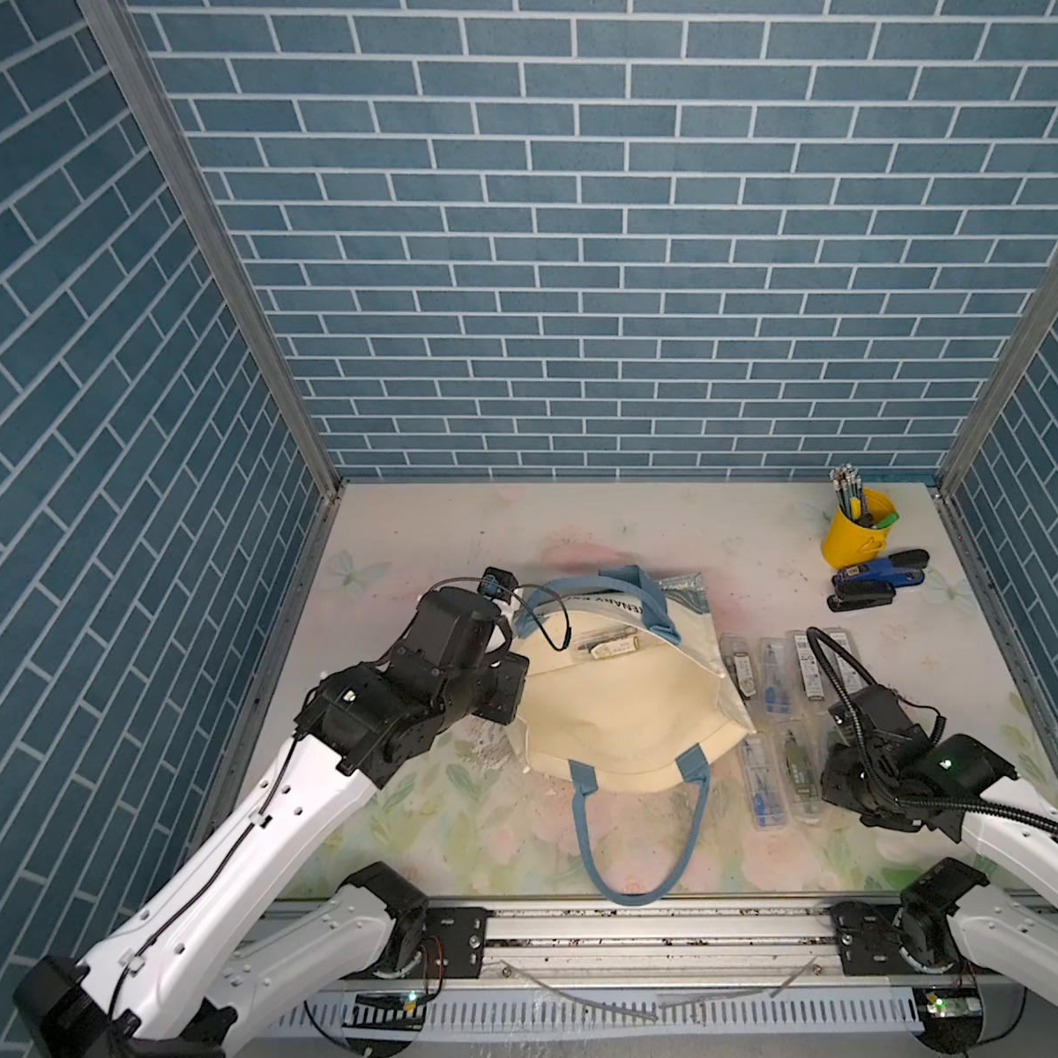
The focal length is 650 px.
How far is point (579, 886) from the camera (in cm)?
79.4
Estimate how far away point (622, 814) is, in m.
0.849
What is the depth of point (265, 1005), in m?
0.507
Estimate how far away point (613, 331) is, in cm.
103.5
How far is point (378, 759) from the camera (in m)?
0.481
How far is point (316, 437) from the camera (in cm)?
118.3
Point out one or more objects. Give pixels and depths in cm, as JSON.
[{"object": "compass case inside bag", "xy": [607, 649], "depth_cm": 97.0}, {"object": "clear compass set case", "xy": [735, 651], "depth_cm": 99.7}, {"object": "cream canvas tote bag", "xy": [631, 689], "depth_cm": 96.6}, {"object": "aluminium base rail", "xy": [556, 981], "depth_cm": 73.1}, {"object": "yellow pen holder cup", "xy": [847, 544], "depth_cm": 104.6}, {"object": "blue stapler", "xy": [906, 567], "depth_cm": 107.2}]
